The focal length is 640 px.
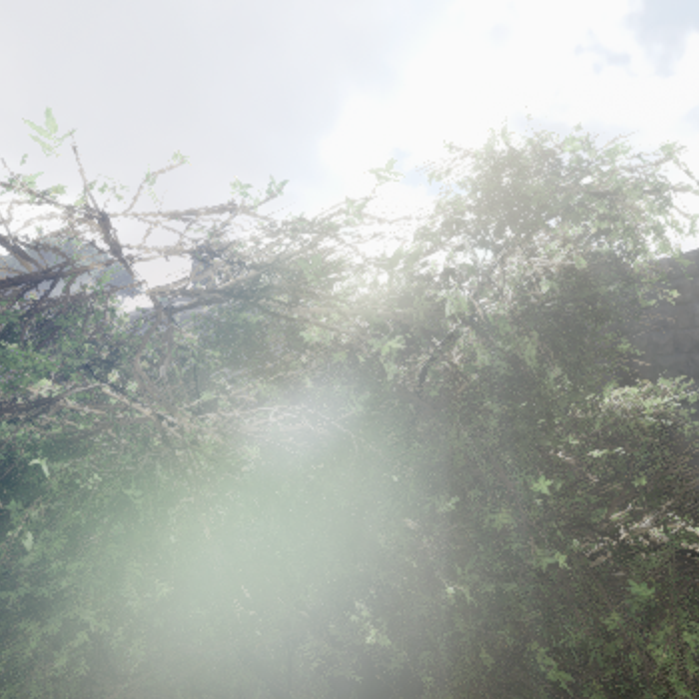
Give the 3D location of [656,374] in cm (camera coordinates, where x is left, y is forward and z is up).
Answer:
(-590, 1248, -46)

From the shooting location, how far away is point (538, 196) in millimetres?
3894

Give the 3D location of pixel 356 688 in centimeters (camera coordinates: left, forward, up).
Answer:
(-5, 609, -320)

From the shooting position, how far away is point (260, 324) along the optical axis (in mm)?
8186

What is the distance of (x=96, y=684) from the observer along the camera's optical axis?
500 centimetres

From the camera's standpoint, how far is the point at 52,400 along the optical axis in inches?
90.8

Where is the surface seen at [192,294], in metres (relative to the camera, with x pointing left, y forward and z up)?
(0.67, 2.69, 0.24)

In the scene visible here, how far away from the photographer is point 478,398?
16.6ft

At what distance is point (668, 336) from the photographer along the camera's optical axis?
40.6 feet

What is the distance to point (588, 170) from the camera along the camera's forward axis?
3943mm

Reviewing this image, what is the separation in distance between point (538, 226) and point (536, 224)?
7 centimetres

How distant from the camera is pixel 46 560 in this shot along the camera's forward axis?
4685mm

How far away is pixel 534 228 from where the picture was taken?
15.2 feet
